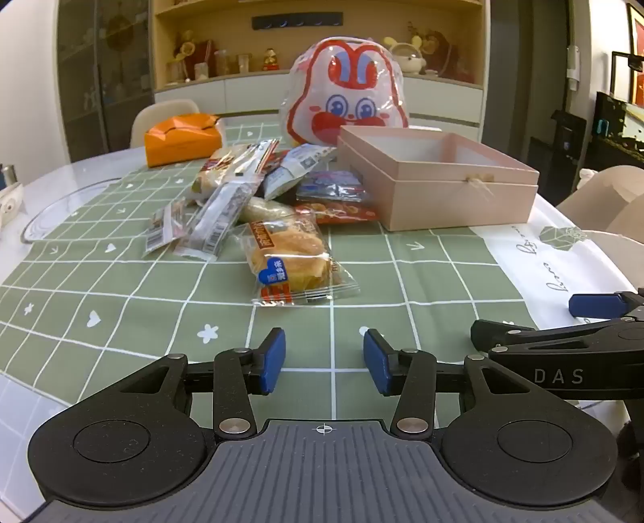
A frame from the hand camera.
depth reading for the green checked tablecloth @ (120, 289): 202 mm
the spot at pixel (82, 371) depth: 138 mm
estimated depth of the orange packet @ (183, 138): 476 mm
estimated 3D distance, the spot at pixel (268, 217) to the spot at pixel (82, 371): 200 mm
